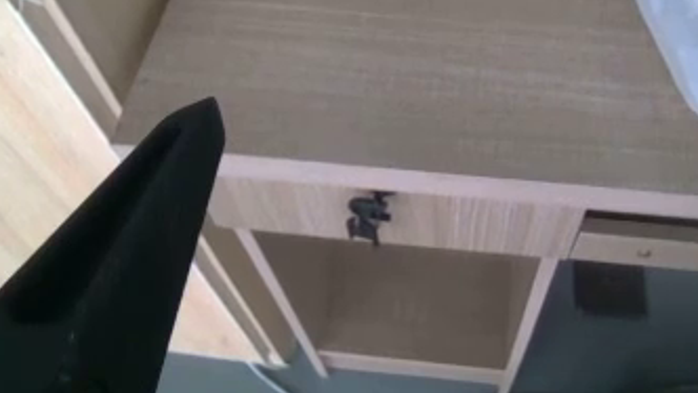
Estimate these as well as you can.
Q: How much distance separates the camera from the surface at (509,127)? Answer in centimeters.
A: 44.5 centimeters.
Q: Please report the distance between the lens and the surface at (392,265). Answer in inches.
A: 41.2 inches.
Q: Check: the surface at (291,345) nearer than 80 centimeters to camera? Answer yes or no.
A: No.
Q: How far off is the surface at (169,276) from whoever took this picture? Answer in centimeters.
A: 11.1 centimeters.
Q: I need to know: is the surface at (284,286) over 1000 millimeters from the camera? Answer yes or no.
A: No.
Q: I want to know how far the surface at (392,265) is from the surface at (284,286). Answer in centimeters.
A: 30.0 centimeters.
